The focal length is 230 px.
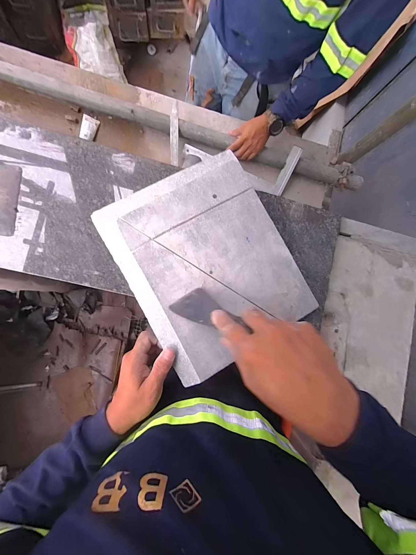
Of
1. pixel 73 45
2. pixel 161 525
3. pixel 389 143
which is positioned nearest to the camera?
pixel 161 525

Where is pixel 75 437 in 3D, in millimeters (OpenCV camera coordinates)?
(-175, 210, 307)

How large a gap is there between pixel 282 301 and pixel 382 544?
27.3 cm

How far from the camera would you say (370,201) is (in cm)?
104.2

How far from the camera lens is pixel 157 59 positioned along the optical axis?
5.373 ft

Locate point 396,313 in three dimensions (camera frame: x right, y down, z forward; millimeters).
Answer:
(334, 64, 413)

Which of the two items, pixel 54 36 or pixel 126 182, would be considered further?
pixel 54 36

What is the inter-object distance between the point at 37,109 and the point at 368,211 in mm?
1312

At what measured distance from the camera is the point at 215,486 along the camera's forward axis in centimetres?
21.7

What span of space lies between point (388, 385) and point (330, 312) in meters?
0.167

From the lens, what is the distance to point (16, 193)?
0.318 m

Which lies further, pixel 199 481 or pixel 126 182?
pixel 126 182

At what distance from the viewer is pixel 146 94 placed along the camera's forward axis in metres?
0.782

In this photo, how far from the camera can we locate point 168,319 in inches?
12.65

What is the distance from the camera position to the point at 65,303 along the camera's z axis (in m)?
1.305

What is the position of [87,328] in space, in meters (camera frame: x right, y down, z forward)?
(-0.691, 0.289, 1.329)

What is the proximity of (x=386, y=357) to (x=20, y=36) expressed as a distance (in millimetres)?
2248

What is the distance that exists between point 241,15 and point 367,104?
3.185ft

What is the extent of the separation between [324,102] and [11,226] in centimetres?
175.9

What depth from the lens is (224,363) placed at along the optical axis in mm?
327

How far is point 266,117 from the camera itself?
2.311 ft

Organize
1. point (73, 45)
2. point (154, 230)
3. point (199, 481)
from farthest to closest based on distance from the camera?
point (73, 45) > point (154, 230) > point (199, 481)
